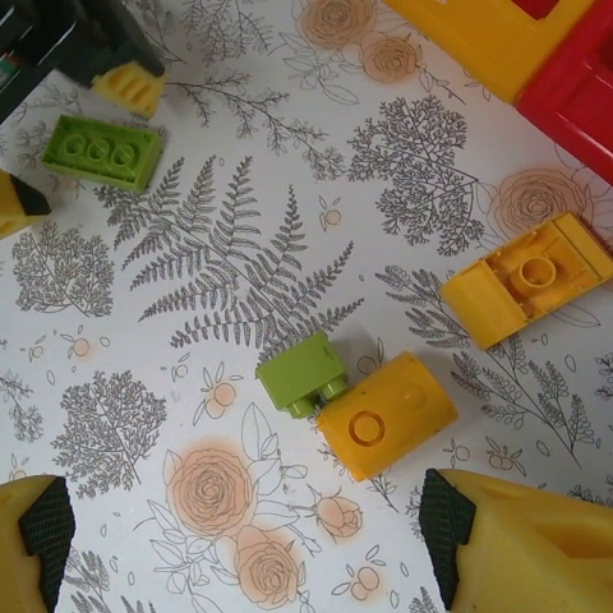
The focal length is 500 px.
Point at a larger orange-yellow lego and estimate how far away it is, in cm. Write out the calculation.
Position in the image: (556, 262)
Endpoints: (459, 317), (597, 239)
Span in the image = √((597 − 459)² + (317 − 239)²) = 159 px
Physical span ≈ 6.0 cm
Distance from the camera = focal length × physical span ÷ span in the image = 500 × 6.0 ÷ 159 = 18.9 cm
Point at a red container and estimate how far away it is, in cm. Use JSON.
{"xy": [584, 101], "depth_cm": 18.5}
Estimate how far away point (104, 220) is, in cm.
27.4
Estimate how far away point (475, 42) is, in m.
0.208
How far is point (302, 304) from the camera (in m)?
0.237
